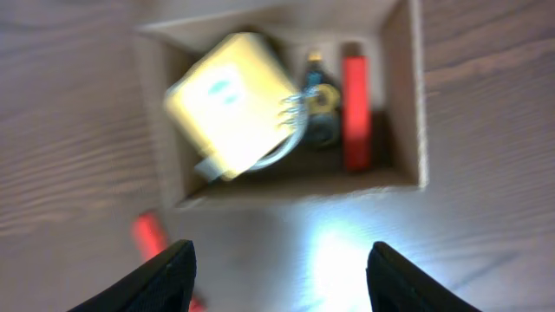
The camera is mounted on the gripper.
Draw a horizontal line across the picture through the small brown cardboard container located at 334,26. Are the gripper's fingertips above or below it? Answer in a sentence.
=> The gripper's fingertips appear below the small brown cardboard container located at 334,26 in the picture.
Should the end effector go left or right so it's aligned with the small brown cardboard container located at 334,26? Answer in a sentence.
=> In the photo, the small brown cardboard container located at 334,26 is found to the right of the gripper.
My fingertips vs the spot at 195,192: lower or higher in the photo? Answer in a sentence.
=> In the photo, the fingertips appear lower than the spot at 195,192.
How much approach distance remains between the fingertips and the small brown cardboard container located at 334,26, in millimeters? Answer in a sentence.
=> Counting only the direction the gripper points, the small brown cardboard container located at 334,26 is ahead of the jaw tips by 202 millimeters.
